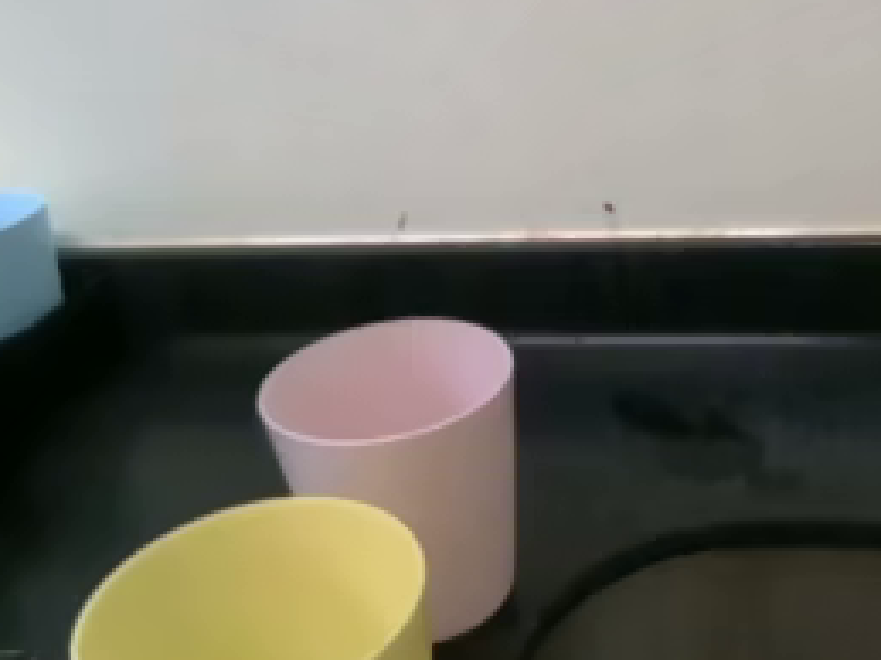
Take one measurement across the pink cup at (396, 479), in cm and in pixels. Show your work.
Actual span ~ 6.6 cm
Edges: (287, 479), (515, 479)
Span in pixels = 515 - 287 = 228 px
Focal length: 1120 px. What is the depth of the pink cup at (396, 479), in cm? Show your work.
Distance from the camera = focal length * actual span / span in pixels = 1120 * 6.6 / 228 = 32.4 cm
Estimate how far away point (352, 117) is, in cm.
49.9
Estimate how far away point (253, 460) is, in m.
0.450
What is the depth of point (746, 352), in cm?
47.9
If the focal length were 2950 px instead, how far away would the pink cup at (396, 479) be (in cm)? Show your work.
Distance from the camera = focal length * actual span / span in pixels = 2950 * 6.6 / 228 = 85.4 cm
